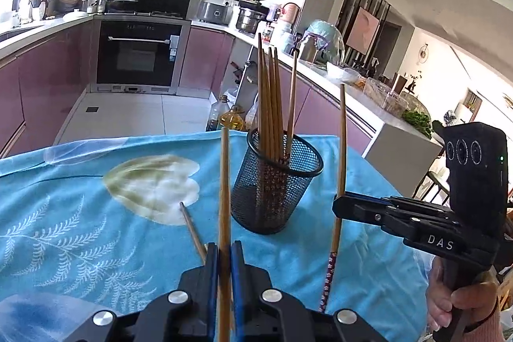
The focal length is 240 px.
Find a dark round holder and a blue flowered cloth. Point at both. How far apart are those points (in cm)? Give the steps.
Dark round holder: at (267, 191), depth ~ 25.4 cm
Blue flowered cloth: at (17, 246), depth ~ 17.8 cm
Difference across the image ~ 26.5 cm
Depth difference = 25.4 - 17.8 = 7.6 cm
Distance = sqrt(difference across the image**2 + depth difference**2) = sqrt(26.5**2 + 7.6**2) = 27.6 cm
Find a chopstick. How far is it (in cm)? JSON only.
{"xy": [342, 173], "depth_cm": 18.6}
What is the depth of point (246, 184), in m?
0.270
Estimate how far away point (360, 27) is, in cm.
266.6
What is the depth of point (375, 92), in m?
0.844
